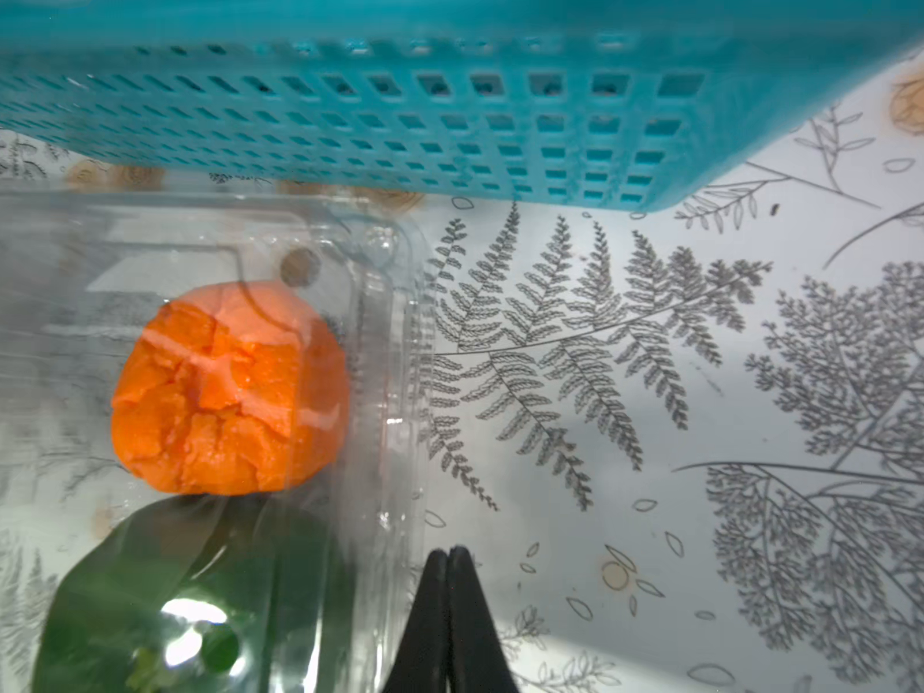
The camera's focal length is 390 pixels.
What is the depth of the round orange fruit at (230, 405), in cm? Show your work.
True span ≈ 5.9 cm
Endpoints: (230, 283), (230, 495)
Span in the image = 495 - 283 = 212 px
Depth = focal length × true span / span in the image = 390 × 5.9 / 212 = 10.9 cm
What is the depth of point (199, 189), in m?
0.191
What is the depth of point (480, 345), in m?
0.141
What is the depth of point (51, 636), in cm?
8.9
